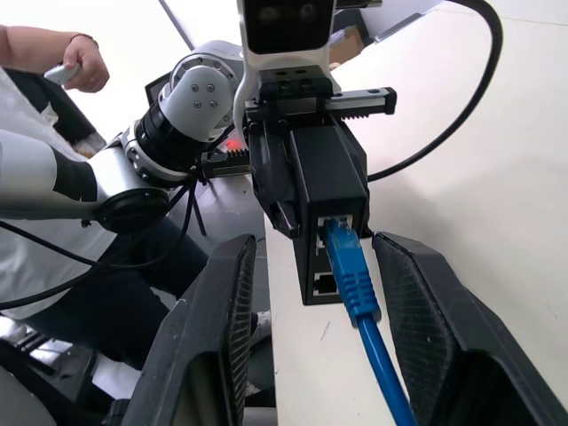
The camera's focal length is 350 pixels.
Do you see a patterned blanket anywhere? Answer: No.
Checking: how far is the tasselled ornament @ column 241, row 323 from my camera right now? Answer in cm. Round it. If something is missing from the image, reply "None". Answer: None
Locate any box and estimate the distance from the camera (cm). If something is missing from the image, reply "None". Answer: column 324, row 190, 11 cm
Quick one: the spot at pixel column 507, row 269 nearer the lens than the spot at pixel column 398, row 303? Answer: No.
